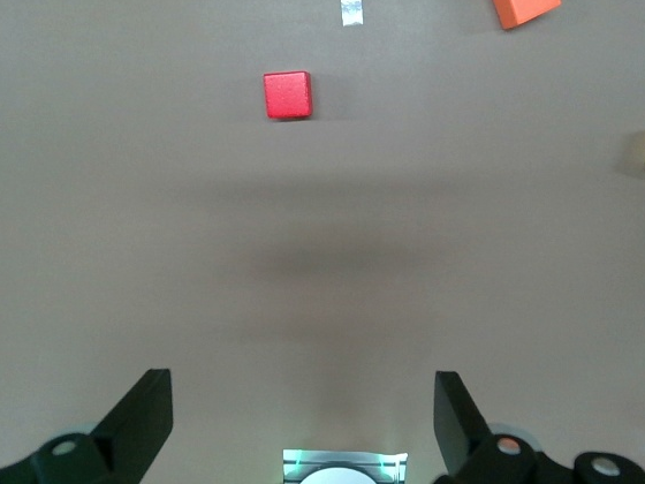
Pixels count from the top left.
Operator question: how far should I jog the arm left/right and up/down to center on the red block located at (287, 89)? (in inches) Roughly is fine. Write numbers in words.
=> Left two inches, then up seven inches.
Measured only along the gripper's pointing direction, how far away from the fingertips is the red block located at (287, 89)? (in inches) Roughly is fine. Write numbers in words.
=> Fourteen inches.
